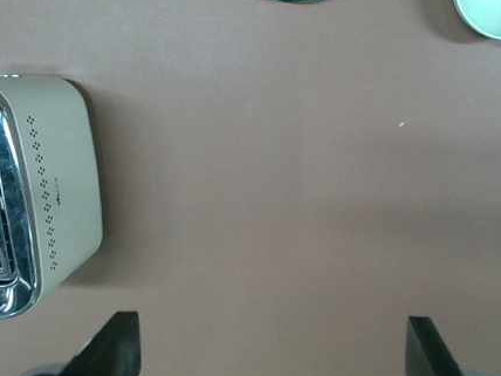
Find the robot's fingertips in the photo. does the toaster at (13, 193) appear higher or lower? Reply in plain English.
In the photo, the toaster at (13, 193) appears higher than the robot's fingertips.
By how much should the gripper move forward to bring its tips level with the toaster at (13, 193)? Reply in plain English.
The approach depth from the fingertips to the toaster at (13, 193) is about 11.0 inches.
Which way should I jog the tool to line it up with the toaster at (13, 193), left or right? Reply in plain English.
With the gripper as reference, the toaster at (13, 193) sits to the left.
